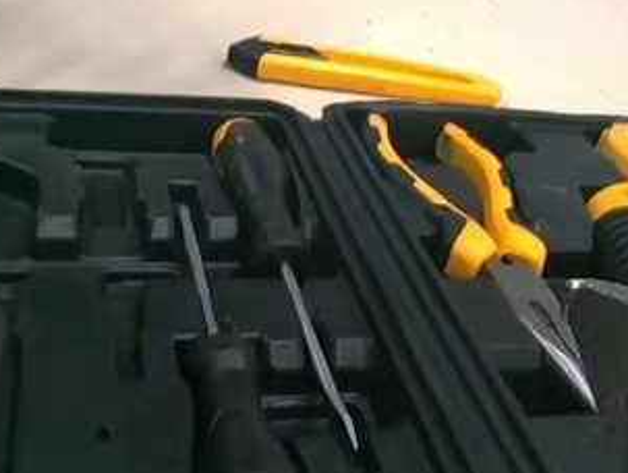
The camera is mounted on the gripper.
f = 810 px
**Depth-wise, the surface at [123, 75] or the surface at [195, 420]: which comes first?**
The surface at [195, 420]

**Depth-wise, the surface at [378, 92] or the surface at [309, 158]: which comes first?**
The surface at [309, 158]

**Depth-wise, the surface at [372, 453] or the surface at [218, 179]: which comes first?**
The surface at [372, 453]

**distance from camera to the surface at [193, 347] in centimetres? Roughly is fine. Say it as you would aloud.**
Twenty-two centimetres

